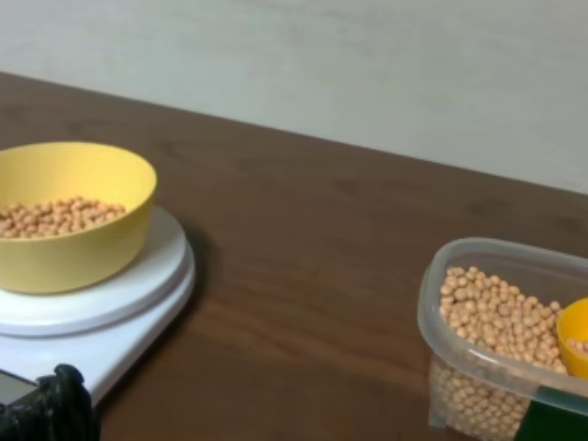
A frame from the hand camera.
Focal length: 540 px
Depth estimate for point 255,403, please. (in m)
0.299
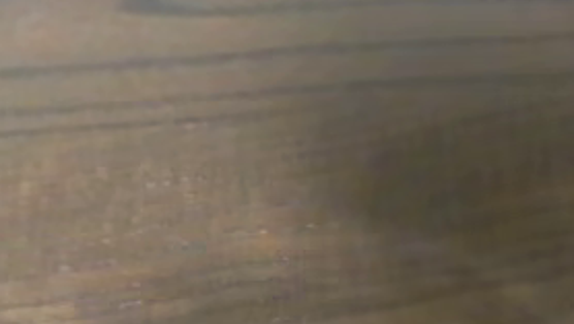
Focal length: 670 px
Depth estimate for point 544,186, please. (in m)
0.241
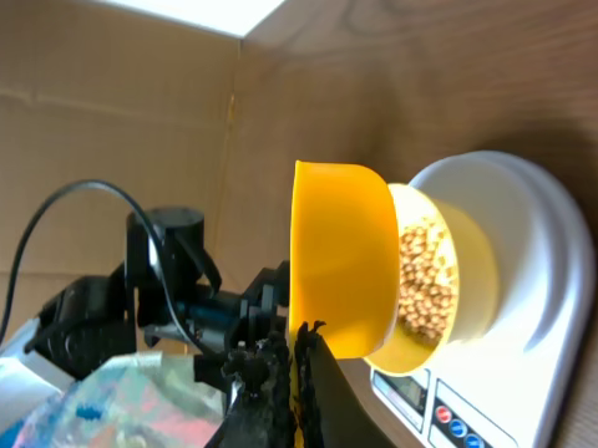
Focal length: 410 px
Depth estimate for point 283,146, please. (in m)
0.649
